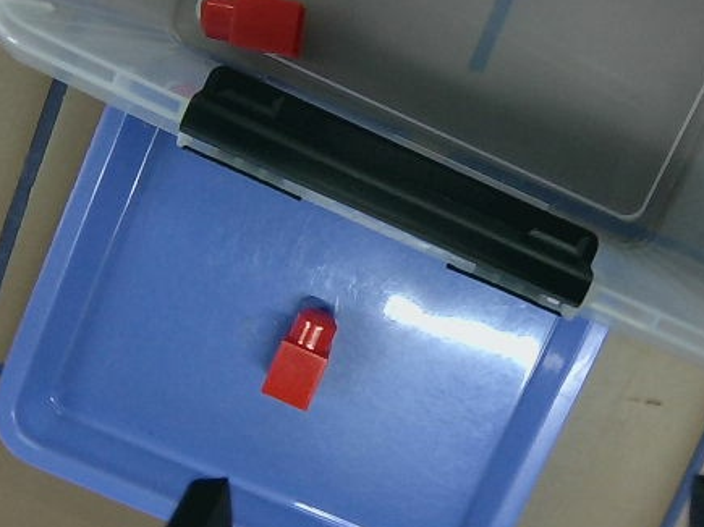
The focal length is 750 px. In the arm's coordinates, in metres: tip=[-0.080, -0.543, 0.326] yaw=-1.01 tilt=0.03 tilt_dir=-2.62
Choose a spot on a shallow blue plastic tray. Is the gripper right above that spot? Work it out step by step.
Shallow blue plastic tray: pixel (389, 490)
Spot straight below the gripper: (425, 240)
Gap right in the image ~ -0.026 m
Gap up in the image ~ -0.170 m
Image right, in the arm's axes = (cos(yaw), sin(yaw)) = (cos(-1.01), sin(-1.01)) = (0.532, -0.847)
Image up, in the arm's axes = (-sin(yaw), cos(yaw)) = (0.847, 0.532)
Move = gap right * image right + gap up * image up = -0.026 * (0.532, -0.847) + (-0.170) * (0.847, 0.532) = (-0.158, -0.068) m
Goal = tip + move = (-0.080, -0.543) + (-0.158, -0.068) = (-0.238, -0.611) m
Distance to move = sqrt((-0.158)**2 + (-0.068)**2) = 0.172 m
Lined up (within 0.02 m)? 0.172 >= 0.02, so no
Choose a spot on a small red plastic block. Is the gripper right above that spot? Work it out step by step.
Small red plastic block: pixel (256, 21)
Spot straight below the gripper: (425, 240)
Gap right in the image ~ -0.096 m
Gap up in the image ~ 0.133 m
Image right, in the arm's axes = (cos(yaw), sin(yaw)) = (cos(-1.01), sin(-1.01)) = (0.532, -0.847)
Image up, in the arm's axes = (-sin(yaw), cos(yaw)) = (0.847, 0.532)
Move = gap right * image right + gap up * image up = -0.096 * (0.532, -0.847) + 0.133 * (0.847, 0.532) = (0.062, 0.152) m
Goal = tip + move = (-0.080, -0.543) + (0.062, 0.152) = (-0.018, -0.391) m
Distance to move = sqrt(0.062**2 + 0.152**2) = 0.164 m
Lined up (within 0.02 m)? 0.164 >= 0.02, so no
